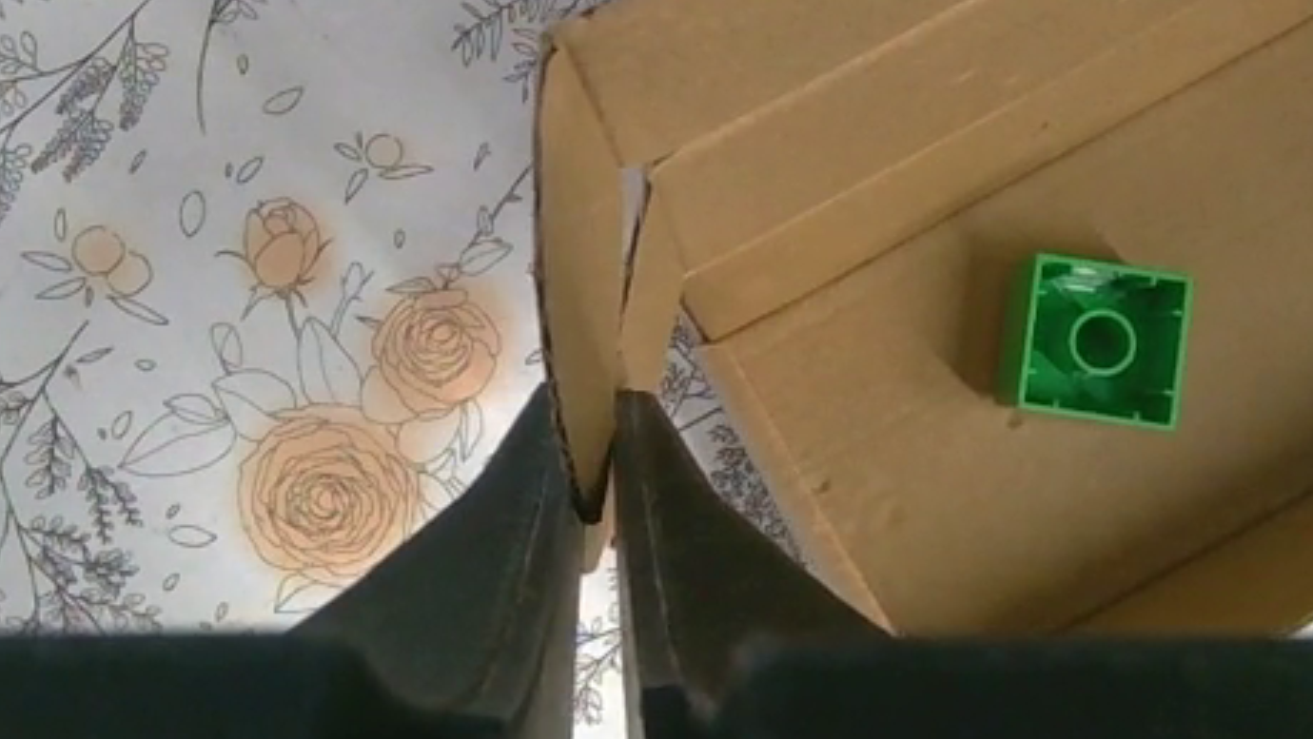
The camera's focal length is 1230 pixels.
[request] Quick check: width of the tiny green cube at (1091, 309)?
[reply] roughly 3.7 cm
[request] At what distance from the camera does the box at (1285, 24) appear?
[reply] roughly 26.9 cm
